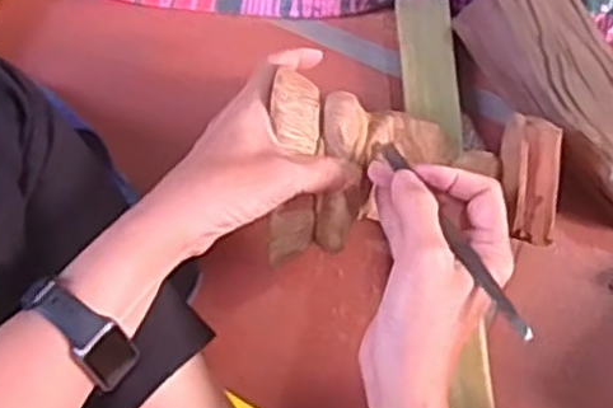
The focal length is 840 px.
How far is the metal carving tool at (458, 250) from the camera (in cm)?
46.1
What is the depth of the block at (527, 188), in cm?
50.8
